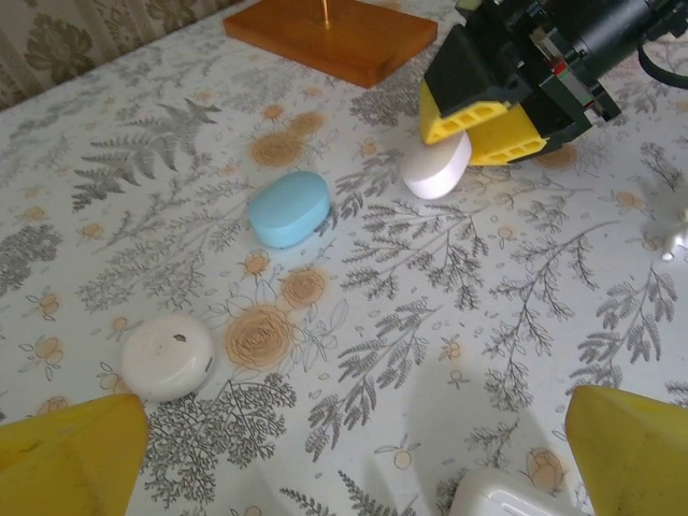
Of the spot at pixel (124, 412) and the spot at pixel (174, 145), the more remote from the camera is the spot at pixel (174, 145).
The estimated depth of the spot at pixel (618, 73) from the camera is 389 millimetres.
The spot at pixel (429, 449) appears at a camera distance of 202 millimetres.
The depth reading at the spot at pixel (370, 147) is 345 millimetres.
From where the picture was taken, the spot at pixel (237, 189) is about 325 millimetres away.
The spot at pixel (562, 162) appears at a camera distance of 319 millimetres.
